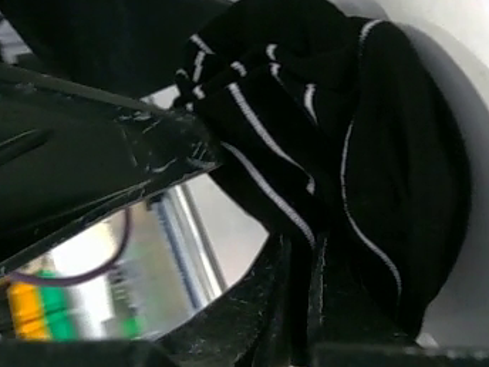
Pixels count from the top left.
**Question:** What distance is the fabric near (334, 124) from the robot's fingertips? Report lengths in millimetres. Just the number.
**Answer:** 40

